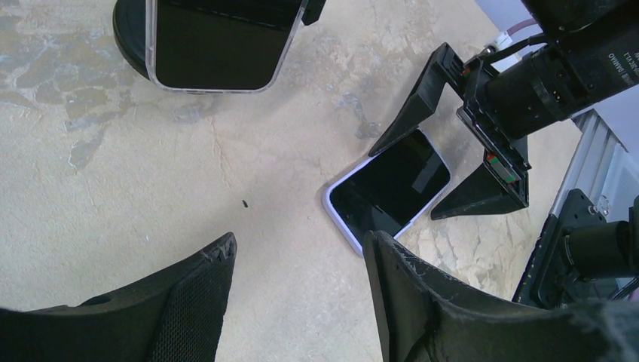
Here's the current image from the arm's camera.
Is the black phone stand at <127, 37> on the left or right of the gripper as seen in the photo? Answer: Left.
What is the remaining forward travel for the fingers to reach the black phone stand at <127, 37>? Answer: 0.170 m.
